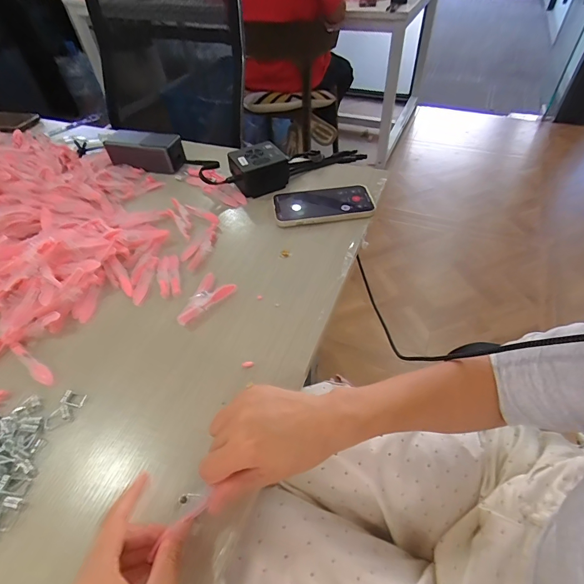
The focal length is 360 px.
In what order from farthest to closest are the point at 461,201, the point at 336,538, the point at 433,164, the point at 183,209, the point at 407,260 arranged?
the point at 433,164
the point at 461,201
the point at 407,260
the point at 183,209
the point at 336,538

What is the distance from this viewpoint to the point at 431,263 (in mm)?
1499

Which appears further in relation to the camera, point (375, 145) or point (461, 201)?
point (375, 145)

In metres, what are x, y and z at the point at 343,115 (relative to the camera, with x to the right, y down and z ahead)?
(0.332, -1.128, 2.294)

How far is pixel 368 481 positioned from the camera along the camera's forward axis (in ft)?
1.191

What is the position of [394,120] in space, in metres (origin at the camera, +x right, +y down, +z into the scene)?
(0.744, -1.243, 2.602)

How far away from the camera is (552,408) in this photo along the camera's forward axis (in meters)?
0.281

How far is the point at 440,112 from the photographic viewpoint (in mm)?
2482

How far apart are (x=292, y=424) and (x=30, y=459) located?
239 millimetres

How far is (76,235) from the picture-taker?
46.3cm

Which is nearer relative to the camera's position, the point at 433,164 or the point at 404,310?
the point at 404,310

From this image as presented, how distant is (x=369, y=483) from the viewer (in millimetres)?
364

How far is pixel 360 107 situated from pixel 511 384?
246.8 centimetres

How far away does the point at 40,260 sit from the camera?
44.0 cm

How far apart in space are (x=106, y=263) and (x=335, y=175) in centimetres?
36.8

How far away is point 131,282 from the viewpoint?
445mm

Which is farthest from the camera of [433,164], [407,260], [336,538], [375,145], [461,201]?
[375,145]

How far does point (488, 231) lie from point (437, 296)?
18.29 inches

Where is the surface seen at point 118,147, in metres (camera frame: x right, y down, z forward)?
(-0.295, -0.245, 0.610)

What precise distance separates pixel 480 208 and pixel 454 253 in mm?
397

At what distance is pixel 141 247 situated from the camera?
1.615 ft

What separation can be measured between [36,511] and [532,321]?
59.49 inches

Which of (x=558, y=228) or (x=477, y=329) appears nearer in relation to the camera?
(x=477, y=329)
